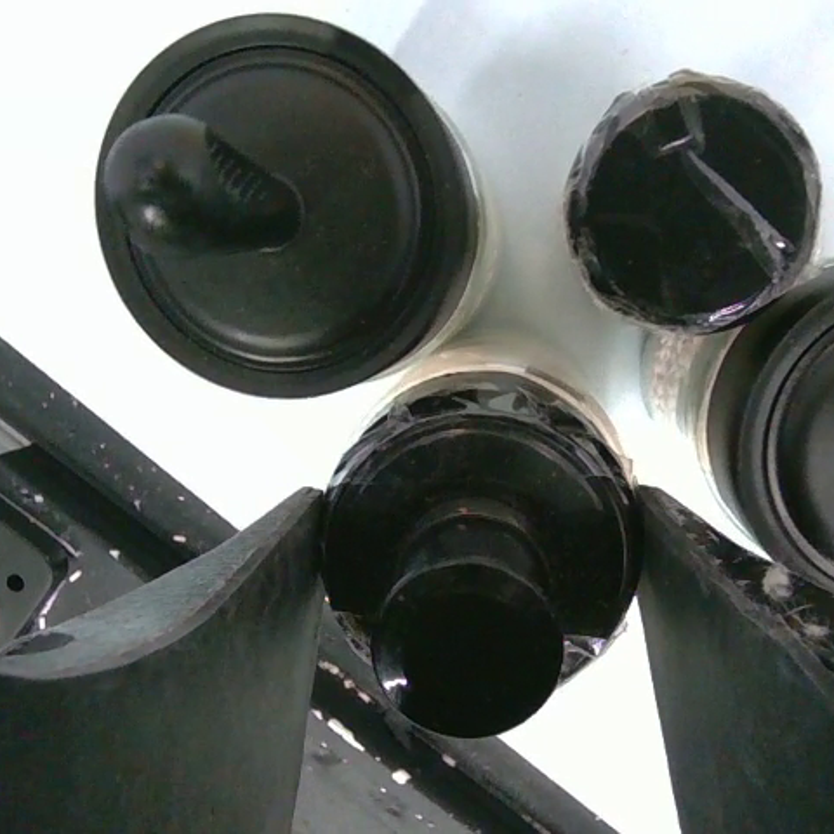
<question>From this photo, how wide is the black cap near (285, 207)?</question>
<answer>0.060 meters.</answer>
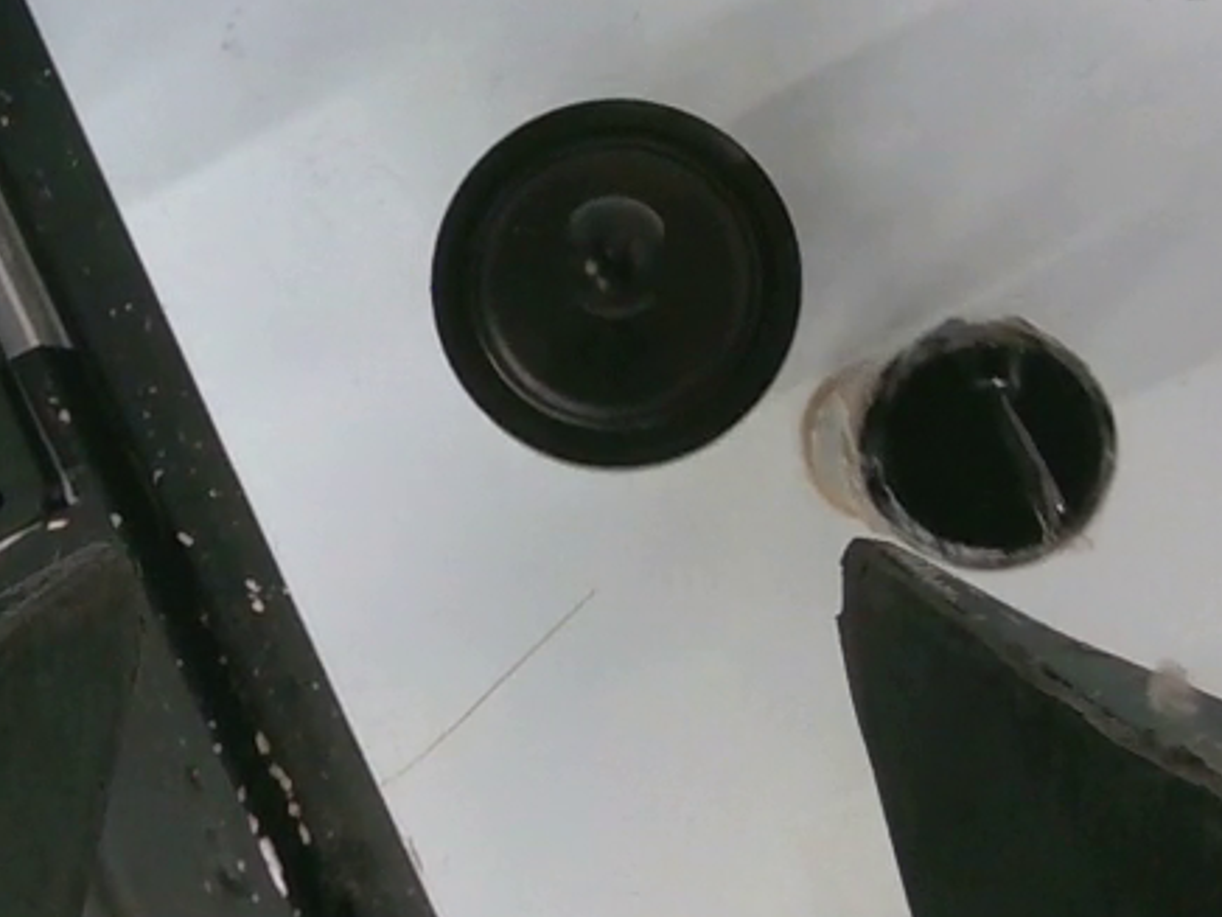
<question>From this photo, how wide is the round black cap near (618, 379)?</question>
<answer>0.061 meters.</answer>
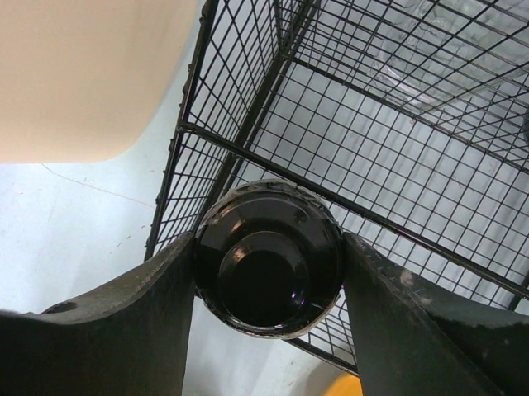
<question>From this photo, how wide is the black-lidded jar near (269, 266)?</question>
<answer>0.053 meters.</answer>
